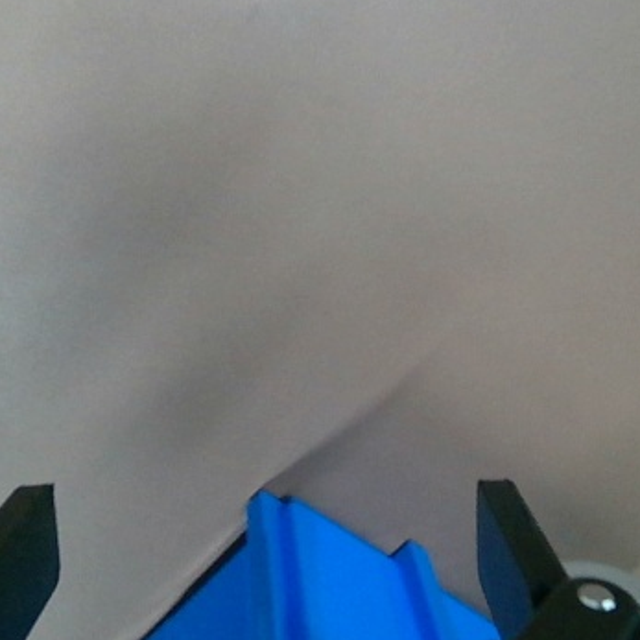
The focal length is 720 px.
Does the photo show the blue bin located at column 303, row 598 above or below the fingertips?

The blue bin located at column 303, row 598 appears below the fingertips in the photo.

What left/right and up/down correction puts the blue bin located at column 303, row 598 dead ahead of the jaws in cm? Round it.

Right by 1 centimeter, down by 17 centimeters.

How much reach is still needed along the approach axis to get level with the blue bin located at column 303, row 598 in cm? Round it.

21 centimeters.

